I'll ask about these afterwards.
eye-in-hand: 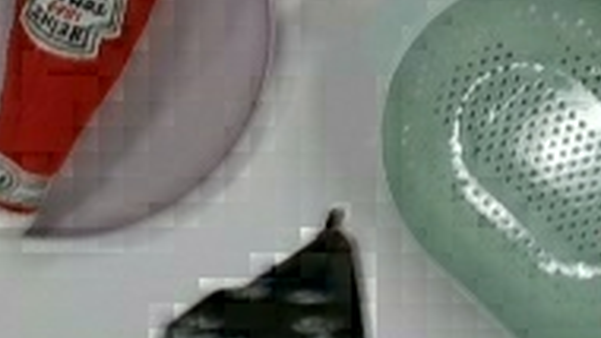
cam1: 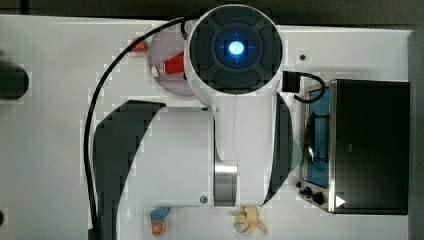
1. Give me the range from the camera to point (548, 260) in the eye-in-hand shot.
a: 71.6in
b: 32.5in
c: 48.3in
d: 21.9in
d
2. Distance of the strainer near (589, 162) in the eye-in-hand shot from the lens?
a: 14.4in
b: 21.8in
b
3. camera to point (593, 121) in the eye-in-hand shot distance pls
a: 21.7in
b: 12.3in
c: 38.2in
a
